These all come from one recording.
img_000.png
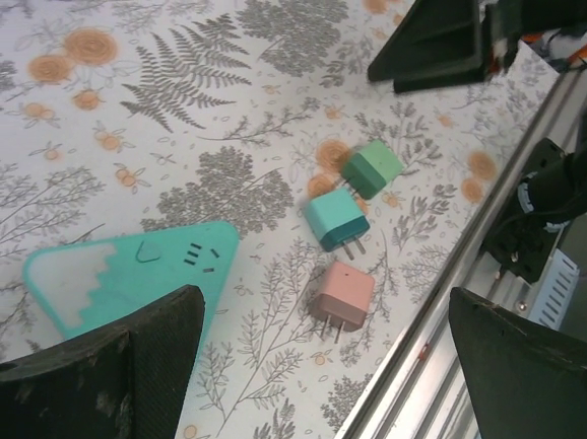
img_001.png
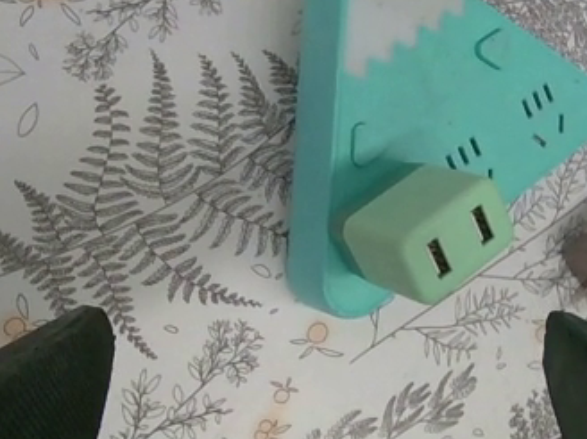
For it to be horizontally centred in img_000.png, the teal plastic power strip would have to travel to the right.
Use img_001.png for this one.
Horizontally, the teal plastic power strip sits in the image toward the right.
